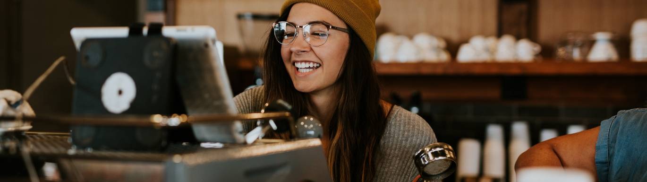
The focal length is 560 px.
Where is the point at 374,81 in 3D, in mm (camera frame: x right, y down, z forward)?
(132, -24, 1448)

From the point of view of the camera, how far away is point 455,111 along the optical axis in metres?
2.69

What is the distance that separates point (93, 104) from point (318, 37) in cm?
72

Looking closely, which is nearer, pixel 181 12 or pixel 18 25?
pixel 18 25

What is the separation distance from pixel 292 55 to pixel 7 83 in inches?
53.4

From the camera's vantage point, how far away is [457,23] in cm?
262

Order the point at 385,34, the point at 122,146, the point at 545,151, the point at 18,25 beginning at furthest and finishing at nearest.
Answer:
the point at 385,34
the point at 18,25
the point at 545,151
the point at 122,146

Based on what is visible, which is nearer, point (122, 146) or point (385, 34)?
point (122, 146)

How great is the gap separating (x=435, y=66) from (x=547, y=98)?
605 millimetres

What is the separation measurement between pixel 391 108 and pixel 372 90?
68mm

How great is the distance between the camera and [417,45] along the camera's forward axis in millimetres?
2451

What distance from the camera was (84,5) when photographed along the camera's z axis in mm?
2518

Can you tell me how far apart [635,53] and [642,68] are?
7 cm

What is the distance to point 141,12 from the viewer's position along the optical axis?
296 centimetres

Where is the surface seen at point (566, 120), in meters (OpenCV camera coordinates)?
(1.11, 0.13, 2.56)

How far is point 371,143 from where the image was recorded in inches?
51.3

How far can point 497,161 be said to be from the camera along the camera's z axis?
7.38ft

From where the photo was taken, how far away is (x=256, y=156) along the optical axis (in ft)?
2.02

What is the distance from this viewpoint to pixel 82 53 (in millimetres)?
710

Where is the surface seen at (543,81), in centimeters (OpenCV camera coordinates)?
(101, -4, 259)

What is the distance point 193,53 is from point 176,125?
0.60ft

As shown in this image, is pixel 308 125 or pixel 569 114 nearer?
pixel 308 125

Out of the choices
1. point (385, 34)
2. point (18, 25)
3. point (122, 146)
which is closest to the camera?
point (122, 146)
